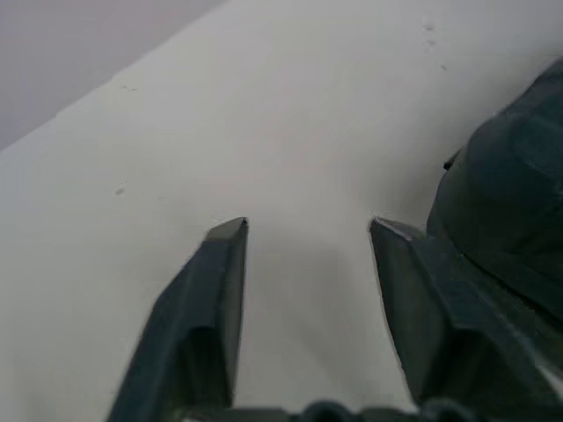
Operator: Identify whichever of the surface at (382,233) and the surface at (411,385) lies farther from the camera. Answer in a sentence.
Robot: The surface at (382,233) is further.
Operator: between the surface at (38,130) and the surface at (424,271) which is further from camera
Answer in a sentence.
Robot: The surface at (38,130), it's more distant.
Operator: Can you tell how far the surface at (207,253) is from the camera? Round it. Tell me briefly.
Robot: Roughly 3 inches from the viewpoint.
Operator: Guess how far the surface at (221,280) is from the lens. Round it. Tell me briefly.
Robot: 3 inches from the camera.
